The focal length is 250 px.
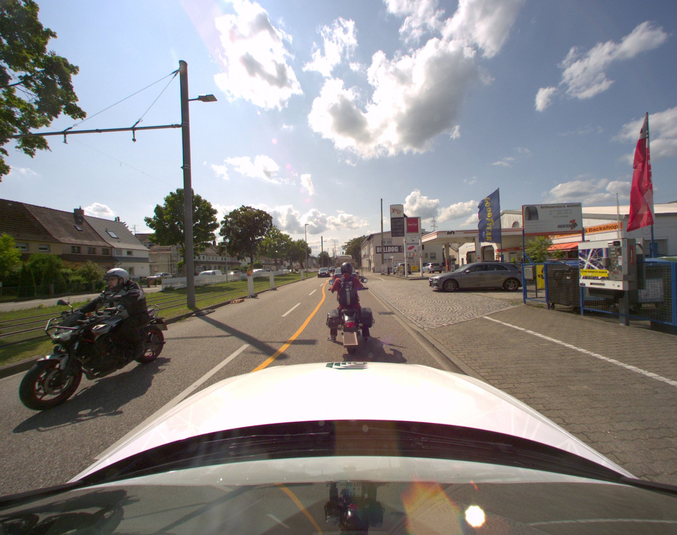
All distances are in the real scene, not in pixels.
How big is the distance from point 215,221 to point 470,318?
2682 cm

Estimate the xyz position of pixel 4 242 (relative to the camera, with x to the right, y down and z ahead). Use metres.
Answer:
(-28.71, -1.96, 21.49)

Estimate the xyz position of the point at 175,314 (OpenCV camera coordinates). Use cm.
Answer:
(-327, 94, 493)

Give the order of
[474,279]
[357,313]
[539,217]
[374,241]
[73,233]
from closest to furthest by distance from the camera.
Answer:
[357,313], [539,217], [474,279], [73,233], [374,241]

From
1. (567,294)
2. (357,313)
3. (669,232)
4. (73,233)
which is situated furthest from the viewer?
(73,233)

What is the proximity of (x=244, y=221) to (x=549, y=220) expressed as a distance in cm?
3817

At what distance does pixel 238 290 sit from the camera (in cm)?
1985

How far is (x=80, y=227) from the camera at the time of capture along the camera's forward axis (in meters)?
34.9

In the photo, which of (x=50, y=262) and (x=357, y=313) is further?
(x=50, y=262)

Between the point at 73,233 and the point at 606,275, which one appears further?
the point at 73,233

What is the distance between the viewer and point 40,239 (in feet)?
92.2

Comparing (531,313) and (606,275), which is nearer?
(606,275)

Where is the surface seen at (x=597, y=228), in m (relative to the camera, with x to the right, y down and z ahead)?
(22.52, -3.27, 22.41)

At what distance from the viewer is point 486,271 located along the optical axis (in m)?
12.2

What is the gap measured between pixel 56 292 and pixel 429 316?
94.9 feet

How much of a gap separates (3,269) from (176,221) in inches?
533

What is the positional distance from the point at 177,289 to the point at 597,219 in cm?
3745

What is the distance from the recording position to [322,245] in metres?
70.2

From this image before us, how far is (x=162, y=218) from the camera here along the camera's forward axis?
922 inches

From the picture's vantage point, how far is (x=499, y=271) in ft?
39.5

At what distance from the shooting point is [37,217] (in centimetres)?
3028

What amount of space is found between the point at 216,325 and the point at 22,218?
39.6 meters

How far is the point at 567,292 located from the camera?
21.8ft
